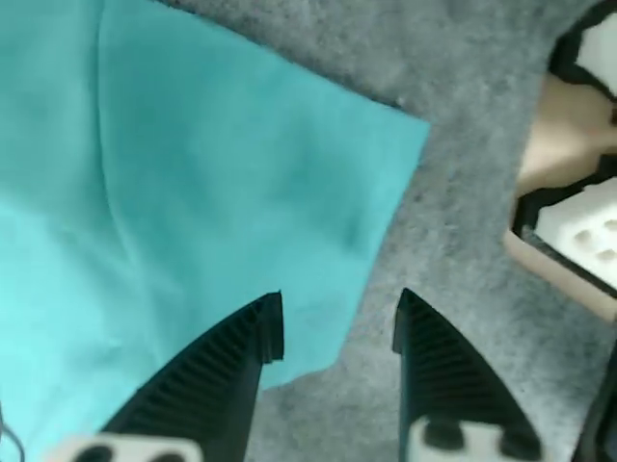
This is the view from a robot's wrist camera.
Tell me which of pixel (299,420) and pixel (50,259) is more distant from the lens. pixel (299,420)
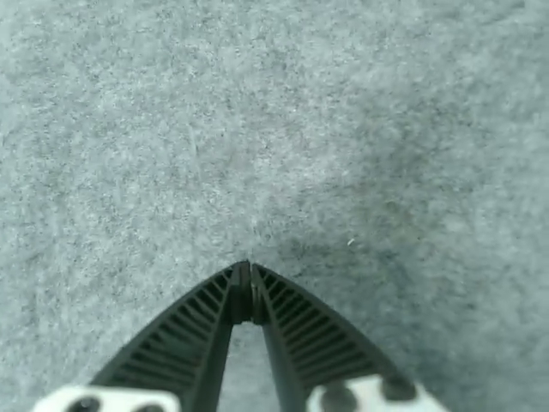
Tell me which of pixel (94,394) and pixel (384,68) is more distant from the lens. pixel (384,68)
